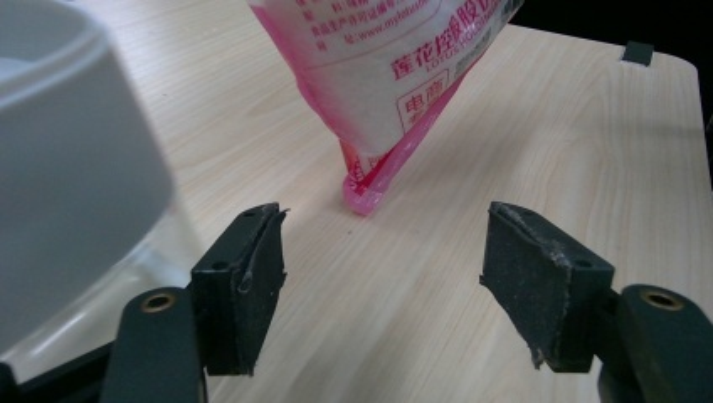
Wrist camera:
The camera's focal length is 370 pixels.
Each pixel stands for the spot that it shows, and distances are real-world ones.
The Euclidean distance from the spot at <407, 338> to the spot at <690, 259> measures 14 centimetres.
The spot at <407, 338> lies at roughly 13 centimetres from the camera.
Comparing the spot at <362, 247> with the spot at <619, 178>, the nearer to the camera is the spot at <362, 247>.
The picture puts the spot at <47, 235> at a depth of 16 centimetres.
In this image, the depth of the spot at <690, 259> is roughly 16 centimetres.
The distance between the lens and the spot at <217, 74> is 28 centimetres.
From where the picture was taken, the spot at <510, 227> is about 9 centimetres away.
